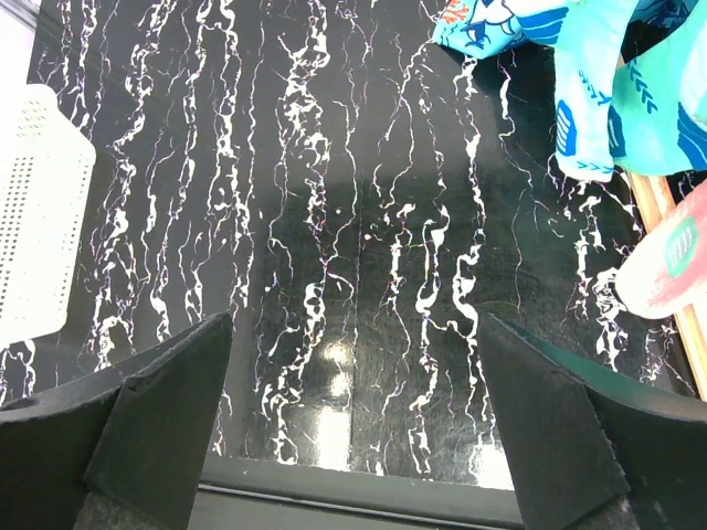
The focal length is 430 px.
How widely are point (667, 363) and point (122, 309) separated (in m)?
0.632

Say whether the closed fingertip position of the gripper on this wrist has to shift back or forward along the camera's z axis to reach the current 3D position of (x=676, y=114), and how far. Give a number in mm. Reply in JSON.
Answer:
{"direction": "forward", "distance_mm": 123}

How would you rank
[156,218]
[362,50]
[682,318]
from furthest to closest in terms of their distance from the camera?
[156,218]
[362,50]
[682,318]

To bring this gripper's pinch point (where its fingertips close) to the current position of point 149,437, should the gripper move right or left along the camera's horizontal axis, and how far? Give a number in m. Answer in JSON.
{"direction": "left", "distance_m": 0.043}

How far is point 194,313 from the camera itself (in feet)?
1.791

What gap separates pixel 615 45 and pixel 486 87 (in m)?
0.246

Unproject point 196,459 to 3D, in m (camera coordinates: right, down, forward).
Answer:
(-0.045, 0.052, 0.118)

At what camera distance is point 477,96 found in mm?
493

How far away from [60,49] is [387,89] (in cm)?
57.6

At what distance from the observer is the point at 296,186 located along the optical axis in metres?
0.538

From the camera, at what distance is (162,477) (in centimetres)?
9.9

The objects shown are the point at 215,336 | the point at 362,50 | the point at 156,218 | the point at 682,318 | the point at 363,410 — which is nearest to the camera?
the point at 215,336

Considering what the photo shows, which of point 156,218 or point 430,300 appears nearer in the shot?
point 430,300

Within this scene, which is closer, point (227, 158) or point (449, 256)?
point (449, 256)

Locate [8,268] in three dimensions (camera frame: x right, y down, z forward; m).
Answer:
(-0.522, -0.001, 0.639)

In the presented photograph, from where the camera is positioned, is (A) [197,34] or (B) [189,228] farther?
(A) [197,34]

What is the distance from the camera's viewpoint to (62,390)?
3.29 inches

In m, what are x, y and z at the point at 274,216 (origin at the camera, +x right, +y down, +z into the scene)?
(-0.104, -0.066, 0.539)

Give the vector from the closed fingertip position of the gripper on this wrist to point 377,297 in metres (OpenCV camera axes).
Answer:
(0.023, 0.012, 0.336)

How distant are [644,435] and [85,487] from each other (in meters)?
0.089

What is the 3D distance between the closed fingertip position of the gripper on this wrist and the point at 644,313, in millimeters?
307

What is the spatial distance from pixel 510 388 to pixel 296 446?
16.23 inches

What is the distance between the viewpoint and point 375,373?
1.543 feet

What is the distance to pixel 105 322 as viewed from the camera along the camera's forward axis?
22.90 inches

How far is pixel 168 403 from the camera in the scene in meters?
0.102

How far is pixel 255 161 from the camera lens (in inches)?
22.08

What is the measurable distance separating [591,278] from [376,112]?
1.007 ft
